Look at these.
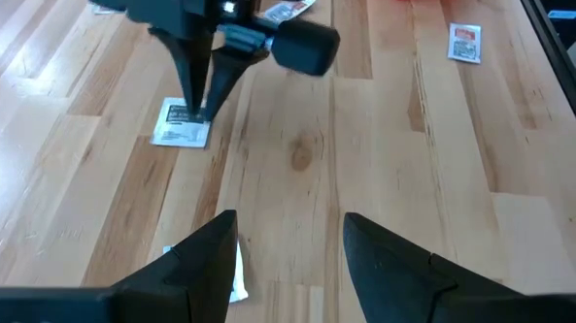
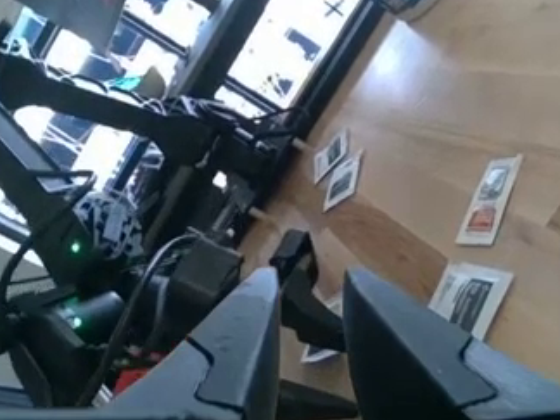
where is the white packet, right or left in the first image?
Right

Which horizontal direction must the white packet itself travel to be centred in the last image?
Left

